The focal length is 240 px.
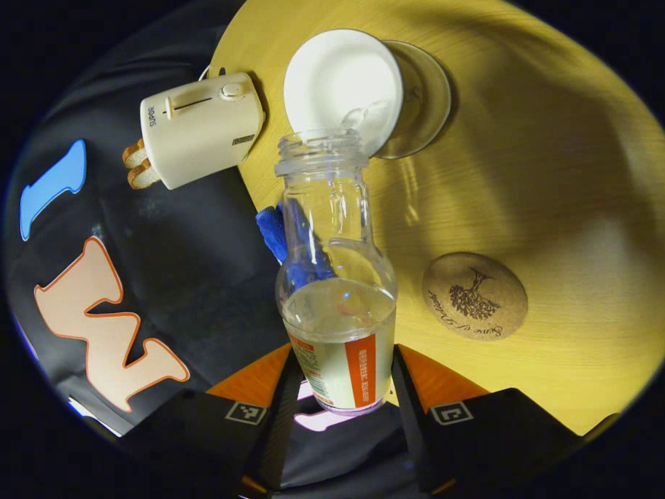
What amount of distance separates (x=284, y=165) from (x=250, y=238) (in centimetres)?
41.9

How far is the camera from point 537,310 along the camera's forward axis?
0.359 feet

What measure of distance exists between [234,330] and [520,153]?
1.721ft

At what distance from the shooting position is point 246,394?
7.7 cm

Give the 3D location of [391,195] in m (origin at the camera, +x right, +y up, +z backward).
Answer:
(0.045, 0.048, -0.173)

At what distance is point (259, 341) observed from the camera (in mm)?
456

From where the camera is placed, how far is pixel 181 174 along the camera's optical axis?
278 mm

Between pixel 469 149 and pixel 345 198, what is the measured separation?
0.280ft

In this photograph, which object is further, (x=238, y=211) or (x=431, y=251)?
(x=238, y=211)

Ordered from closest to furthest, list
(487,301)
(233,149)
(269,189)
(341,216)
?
1. (341,216)
2. (487,301)
3. (233,149)
4. (269,189)

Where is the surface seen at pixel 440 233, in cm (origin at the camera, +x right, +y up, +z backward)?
(7.7, 1.3, -15.3)

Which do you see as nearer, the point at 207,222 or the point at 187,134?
the point at 187,134

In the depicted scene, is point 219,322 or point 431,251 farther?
point 219,322

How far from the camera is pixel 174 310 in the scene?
0.37 metres

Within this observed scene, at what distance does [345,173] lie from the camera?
0.08 metres

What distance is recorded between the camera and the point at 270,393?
0.262 feet

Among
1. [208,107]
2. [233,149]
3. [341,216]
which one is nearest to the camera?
[341,216]

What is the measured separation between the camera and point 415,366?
0.10 metres

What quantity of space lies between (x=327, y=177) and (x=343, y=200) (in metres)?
0.01

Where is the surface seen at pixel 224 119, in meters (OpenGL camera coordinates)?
(-0.128, 0.169, -0.208)

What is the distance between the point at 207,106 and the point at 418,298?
32.6cm

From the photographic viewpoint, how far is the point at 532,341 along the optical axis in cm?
11.8

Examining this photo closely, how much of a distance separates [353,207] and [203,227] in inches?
16.65
